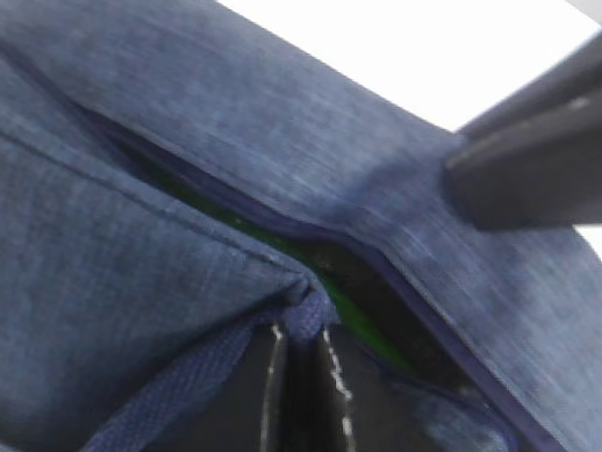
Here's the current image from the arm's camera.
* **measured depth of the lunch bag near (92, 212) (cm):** 10.4
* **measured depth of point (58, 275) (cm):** 10.9
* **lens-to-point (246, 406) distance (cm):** 8.5
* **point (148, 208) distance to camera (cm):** 10.3
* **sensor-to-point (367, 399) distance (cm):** 8.7
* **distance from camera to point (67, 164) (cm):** 10.2
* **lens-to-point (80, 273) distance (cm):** 10.8
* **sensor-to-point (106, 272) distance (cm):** 10.8
